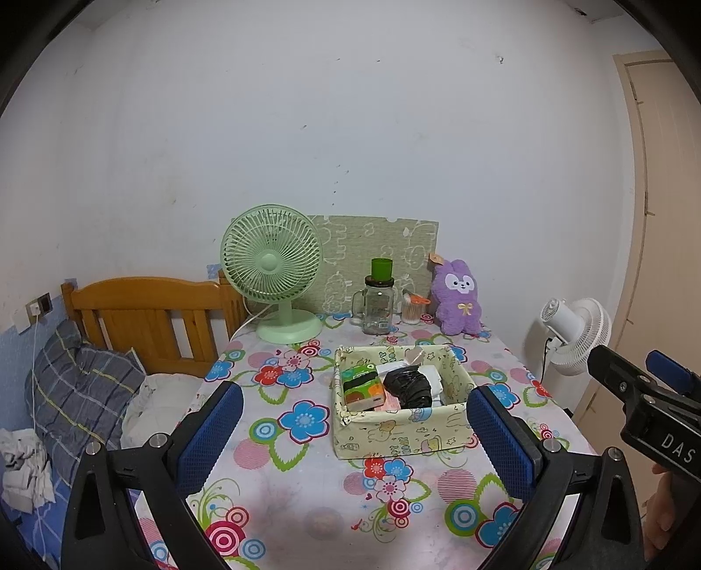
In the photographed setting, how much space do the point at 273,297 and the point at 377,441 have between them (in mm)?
373

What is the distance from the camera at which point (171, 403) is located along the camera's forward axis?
19.32 inches

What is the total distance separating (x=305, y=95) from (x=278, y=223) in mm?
418

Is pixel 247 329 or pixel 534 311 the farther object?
pixel 534 311

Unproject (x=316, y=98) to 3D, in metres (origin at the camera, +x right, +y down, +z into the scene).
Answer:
(-0.100, -0.560, 0.565)

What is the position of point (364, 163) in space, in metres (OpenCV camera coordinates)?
(0.030, -0.381, 0.650)

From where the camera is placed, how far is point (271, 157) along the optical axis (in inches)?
24.56

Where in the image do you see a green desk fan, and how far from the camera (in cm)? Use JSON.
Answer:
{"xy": [274, 272], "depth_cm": 51.5}

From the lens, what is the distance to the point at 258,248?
49.5 centimetres

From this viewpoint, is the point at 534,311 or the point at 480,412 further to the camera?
the point at 534,311

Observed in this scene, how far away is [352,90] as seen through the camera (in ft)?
1.84

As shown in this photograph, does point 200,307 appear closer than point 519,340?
Yes

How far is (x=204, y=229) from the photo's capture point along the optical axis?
0.68m

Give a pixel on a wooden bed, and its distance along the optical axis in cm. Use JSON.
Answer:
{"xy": [145, 316], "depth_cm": 73.1}

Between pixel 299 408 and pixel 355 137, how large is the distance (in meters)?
0.66

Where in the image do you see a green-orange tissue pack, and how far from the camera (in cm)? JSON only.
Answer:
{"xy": [362, 388], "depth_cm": 35.9}

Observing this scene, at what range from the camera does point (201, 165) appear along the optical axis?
60.7cm

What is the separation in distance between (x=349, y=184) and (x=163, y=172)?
581 mm

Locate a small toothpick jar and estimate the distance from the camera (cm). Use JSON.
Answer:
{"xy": [412, 307], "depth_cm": 72.1}

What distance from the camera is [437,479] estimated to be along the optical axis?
294 millimetres

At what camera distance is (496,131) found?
2.008 ft

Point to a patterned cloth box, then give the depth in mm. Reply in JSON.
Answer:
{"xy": [394, 432], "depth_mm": 308}

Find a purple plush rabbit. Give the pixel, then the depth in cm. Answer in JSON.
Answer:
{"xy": [458, 296], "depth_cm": 67.9}
